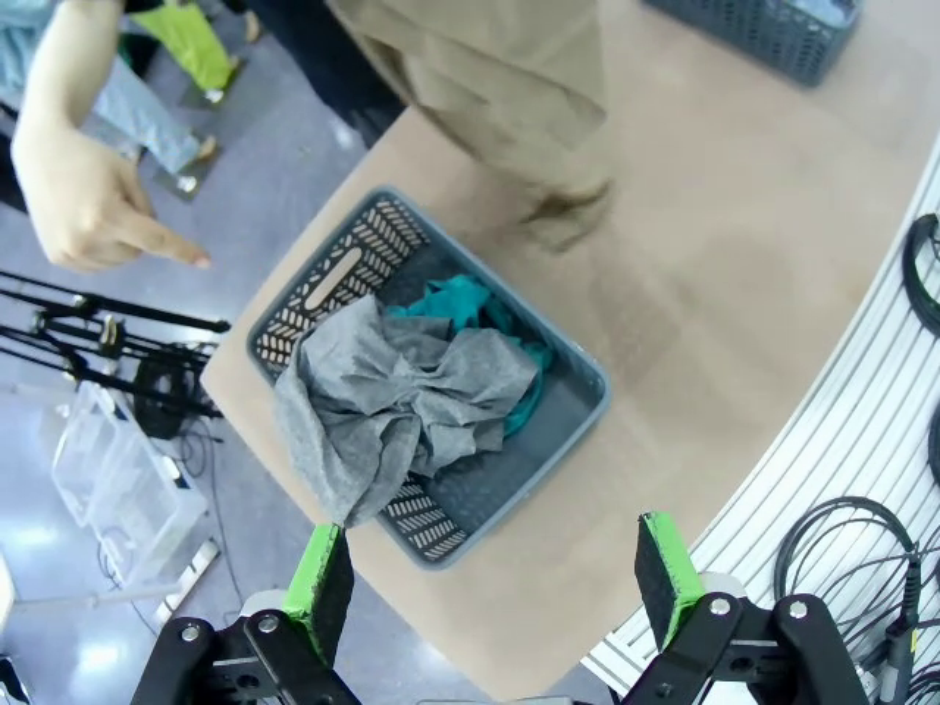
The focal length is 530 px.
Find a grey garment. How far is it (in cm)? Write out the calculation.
Pixel: (384, 397)
Opposite edges: (290, 448), (502, 335)
Size in the image = √((502 − 290)² + (448 − 335)²) = 240 px
Real size ≈ 21.6 cm
Distance = focal length × real size ÷ size in the image = 530 × 21.6 ÷ 240 = 47.7 cm
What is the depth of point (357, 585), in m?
1.474
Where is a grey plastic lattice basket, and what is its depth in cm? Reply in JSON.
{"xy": [387, 250], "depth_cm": 57.4}
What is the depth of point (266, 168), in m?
1.861
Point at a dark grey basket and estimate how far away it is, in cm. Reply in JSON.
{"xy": [798, 37], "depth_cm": 44.1}
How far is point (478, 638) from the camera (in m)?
0.522
